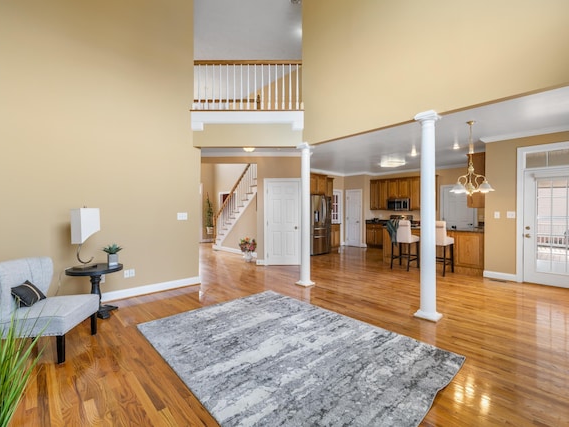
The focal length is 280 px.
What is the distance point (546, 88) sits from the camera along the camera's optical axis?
255 centimetres

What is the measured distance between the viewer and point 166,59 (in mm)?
4722

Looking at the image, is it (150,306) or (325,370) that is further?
(150,306)

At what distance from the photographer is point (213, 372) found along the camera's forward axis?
2.38 m

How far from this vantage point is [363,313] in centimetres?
367

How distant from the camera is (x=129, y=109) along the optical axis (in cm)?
437

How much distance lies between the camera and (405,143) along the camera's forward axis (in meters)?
5.69

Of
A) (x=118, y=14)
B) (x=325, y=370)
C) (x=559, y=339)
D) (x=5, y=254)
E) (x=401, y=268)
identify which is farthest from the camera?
(x=401, y=268)

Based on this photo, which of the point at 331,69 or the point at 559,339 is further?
the point at 331,69

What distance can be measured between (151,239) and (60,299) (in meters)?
1.77

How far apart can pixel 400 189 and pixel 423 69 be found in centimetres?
640

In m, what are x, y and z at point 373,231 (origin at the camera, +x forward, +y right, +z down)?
(9.69, 3.10, 0.63)

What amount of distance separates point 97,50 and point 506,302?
692cm

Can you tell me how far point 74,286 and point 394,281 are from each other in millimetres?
5161

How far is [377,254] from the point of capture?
8.38m

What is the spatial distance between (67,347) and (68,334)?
37 centimetres

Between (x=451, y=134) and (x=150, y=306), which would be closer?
(x=150, y=306)

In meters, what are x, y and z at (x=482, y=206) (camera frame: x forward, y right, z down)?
(5.78, 4.13, -0.14)

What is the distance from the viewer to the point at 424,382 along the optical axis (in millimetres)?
2196

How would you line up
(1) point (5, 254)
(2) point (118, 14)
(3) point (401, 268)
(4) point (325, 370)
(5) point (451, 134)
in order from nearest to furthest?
(4) point (325, 370)
(1) point (5, 254)
(2) point (118, 14)
(5) point (451, 134)
(3) point (401, 268)

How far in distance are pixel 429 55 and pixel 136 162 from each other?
4.33 metres

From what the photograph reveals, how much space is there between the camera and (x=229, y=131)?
16.7ft

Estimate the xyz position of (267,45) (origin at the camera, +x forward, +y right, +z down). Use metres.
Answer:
(6.26, -0.37, -3.74)
